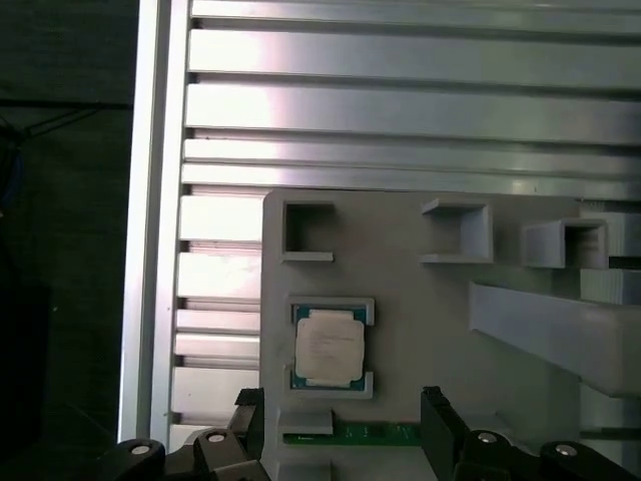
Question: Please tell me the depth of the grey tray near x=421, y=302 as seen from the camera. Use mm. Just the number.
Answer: 269

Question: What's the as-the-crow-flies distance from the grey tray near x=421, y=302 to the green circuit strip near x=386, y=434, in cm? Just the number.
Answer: 8.8

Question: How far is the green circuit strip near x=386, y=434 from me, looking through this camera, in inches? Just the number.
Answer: 9.9

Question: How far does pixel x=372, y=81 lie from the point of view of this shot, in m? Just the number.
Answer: 0.282

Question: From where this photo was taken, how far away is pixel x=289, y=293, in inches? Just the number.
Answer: 10.6

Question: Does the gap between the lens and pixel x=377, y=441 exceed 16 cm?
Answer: yes

